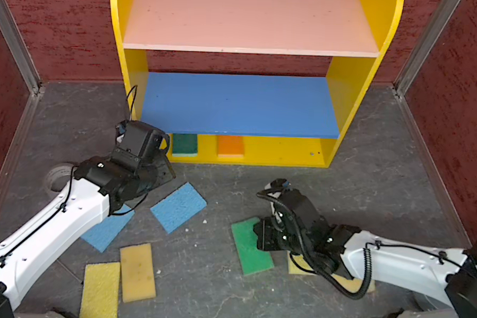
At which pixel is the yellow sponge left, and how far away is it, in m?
(100, 305), 0.803 m
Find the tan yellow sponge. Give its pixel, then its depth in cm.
(136, 262), 85.8 cm
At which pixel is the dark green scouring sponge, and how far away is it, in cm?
(185, 145), 105.6 cm
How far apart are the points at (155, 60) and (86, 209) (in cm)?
74.3
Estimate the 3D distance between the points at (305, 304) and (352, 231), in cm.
27.2
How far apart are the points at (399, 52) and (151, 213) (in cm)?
88.4
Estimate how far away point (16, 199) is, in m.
0.973
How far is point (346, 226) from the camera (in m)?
0.668
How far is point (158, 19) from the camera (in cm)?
78.8
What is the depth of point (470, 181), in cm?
96.5
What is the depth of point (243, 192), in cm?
99.3
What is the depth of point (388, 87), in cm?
124.4
